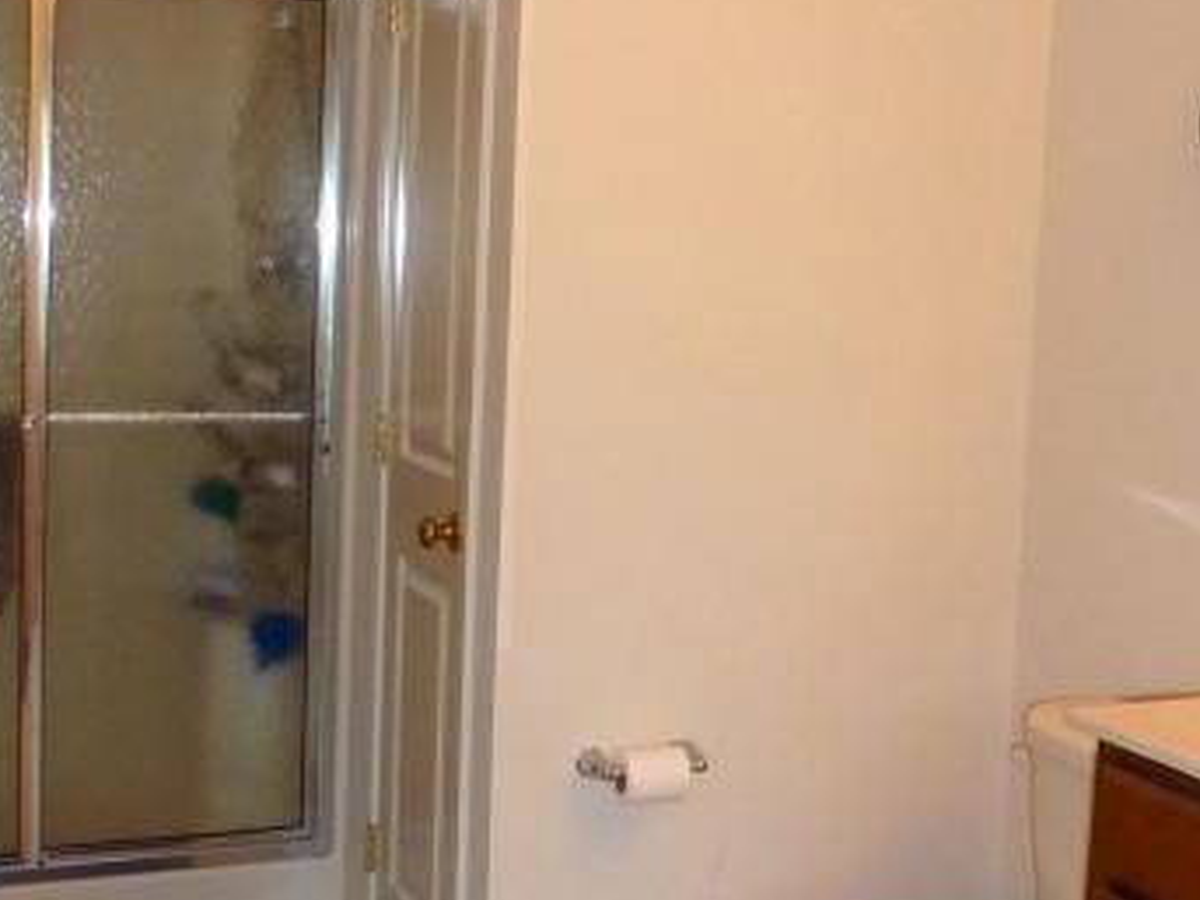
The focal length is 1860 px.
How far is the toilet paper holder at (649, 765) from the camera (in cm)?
295.0
